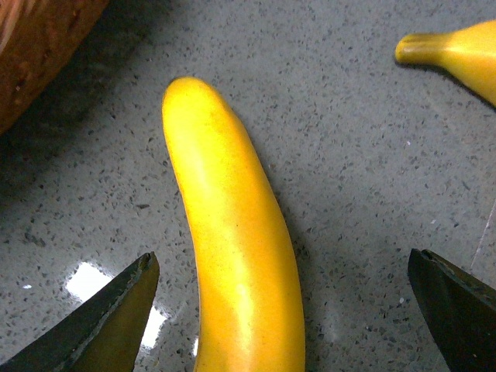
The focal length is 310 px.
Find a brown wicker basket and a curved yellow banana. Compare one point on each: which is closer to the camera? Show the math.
Brown wicker basket: at (42, 31), depth ≈ 13.9 cm
Curved yellow banana: at (252, 327), depth ≈ 10.8 cm
Comparison: 10.8 < 13.9
Closer to the camera: curved yellow banana
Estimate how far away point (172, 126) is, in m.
0.135
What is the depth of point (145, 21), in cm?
19.6
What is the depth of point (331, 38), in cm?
19.3
